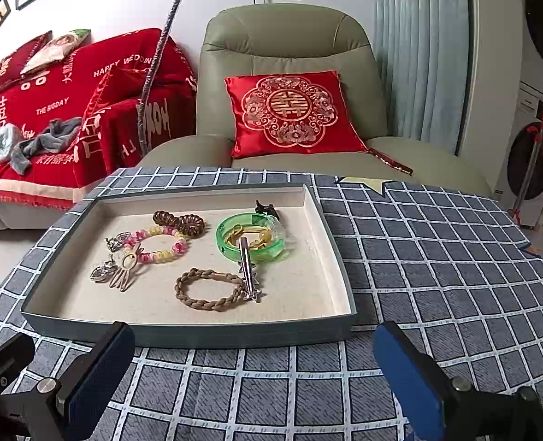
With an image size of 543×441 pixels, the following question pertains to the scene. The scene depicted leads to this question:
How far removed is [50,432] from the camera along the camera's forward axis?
3.7cm

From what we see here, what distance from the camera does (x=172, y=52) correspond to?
127.6 cm

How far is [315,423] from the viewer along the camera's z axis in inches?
5.96

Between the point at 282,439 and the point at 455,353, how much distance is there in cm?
16.3

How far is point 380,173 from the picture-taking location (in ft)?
2.23

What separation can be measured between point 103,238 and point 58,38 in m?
1.84

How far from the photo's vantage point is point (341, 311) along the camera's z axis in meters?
0.22

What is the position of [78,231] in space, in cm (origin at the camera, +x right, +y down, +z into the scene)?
(-23.5, 0.9, 28.9)

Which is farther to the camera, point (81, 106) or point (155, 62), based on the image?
point (81, 106)

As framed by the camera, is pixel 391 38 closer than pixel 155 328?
No

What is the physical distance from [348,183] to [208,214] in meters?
0.23

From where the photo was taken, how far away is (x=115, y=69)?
2.724 feet

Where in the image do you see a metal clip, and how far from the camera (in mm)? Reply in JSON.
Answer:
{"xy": [246, 270], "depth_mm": 254}

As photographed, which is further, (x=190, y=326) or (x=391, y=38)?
(x=391, y=38)

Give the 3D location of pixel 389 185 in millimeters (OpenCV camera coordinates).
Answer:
(196, -59, 439)

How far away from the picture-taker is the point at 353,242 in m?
0.32

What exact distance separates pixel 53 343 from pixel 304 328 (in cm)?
22.5

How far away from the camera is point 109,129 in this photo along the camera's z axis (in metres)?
0.76
